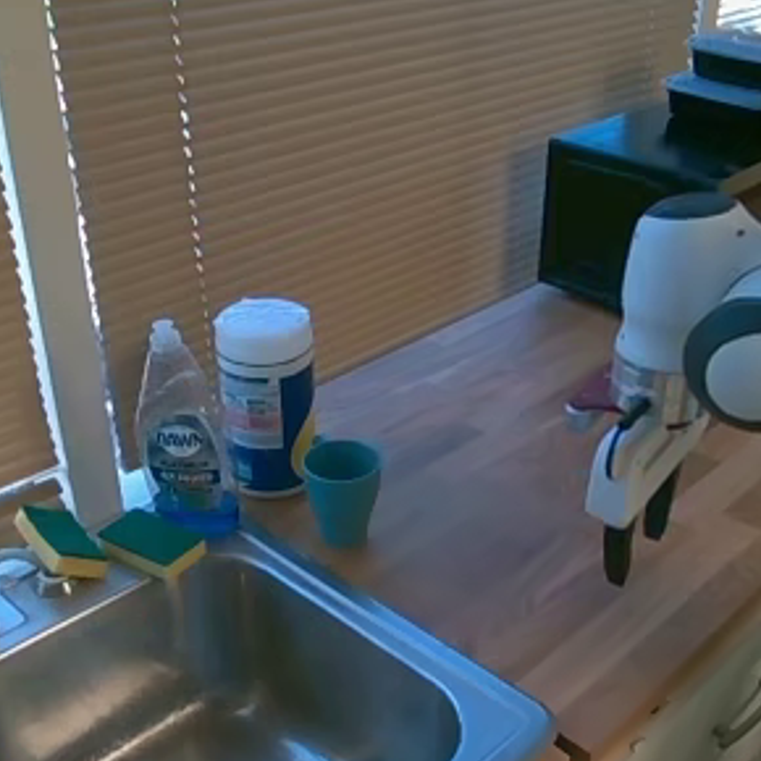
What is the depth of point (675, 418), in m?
0.873
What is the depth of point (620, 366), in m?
0.882
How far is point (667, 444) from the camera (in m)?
0.913
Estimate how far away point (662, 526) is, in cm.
101.8
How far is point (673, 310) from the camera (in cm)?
82.4
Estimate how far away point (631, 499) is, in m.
0.873
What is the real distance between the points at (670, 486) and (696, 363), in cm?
26.5
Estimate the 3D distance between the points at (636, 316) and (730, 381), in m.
0.134
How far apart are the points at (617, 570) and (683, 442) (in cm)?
13.0
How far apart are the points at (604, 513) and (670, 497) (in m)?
0.153
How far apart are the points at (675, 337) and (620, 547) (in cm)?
20.5
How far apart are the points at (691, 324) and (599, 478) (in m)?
0.144
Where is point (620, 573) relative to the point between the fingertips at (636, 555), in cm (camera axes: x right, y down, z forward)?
-2.6, 1.1, -4.4
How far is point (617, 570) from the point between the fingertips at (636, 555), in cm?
5.3
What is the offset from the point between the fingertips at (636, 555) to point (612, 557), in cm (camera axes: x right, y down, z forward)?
-3.5, -0.4, -5.0
